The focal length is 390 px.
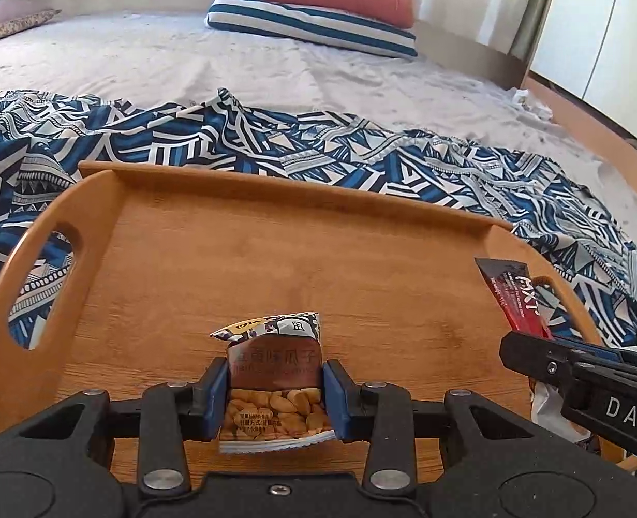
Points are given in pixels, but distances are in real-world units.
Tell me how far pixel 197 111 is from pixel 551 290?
37.3cm

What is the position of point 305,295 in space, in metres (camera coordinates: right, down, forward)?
(-0.007, 0.021, 0.223)

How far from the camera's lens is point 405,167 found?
42.1 centimetres

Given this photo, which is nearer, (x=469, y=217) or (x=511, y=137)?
(x=469, y=217)

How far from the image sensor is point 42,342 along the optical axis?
0.140 m

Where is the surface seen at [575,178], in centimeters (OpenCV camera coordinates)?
(49.7, -15.6, 61.3)

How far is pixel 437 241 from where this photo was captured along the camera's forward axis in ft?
1.001

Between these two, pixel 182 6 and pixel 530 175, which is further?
pixel 182 6

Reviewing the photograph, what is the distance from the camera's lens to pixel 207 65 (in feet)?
1.932

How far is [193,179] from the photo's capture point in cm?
26.2

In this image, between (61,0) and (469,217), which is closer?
(469,217)

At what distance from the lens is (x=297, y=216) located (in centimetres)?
27.8

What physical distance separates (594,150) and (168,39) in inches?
49.71

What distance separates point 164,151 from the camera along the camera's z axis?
1.040 ft

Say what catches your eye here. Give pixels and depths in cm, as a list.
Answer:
- small seed packet [271,377]: 15.1 cm
- striped pillow [308,25]: 94.9 cm
- wide bed [189,56]: 63.2 cm
- wooden tray [229,257]: 23.0 cm

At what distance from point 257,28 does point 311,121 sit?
70.7cm

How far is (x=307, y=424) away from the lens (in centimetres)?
14.5

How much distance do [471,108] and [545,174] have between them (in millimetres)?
297
